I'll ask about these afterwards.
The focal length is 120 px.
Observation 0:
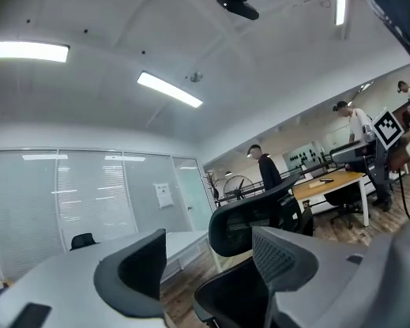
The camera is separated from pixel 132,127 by 2.22 m.
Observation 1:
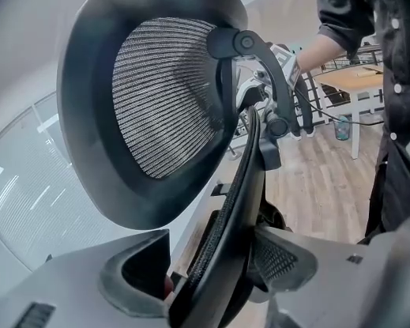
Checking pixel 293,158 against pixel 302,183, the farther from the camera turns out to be pixel 293,158.
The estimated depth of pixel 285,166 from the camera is 1.24 m.
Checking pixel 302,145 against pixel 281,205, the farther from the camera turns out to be pixel 302,145.
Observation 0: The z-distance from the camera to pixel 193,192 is 2.83 m.
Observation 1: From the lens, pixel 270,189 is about 1.15 m away.
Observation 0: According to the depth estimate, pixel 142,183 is 1.97 m from the camera.
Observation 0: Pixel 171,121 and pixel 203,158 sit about 1.38 m from each other.
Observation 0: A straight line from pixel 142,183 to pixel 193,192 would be 1.25 m long.
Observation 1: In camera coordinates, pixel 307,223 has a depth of 0.65 m.
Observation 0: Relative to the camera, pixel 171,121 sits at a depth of 3.09 m.
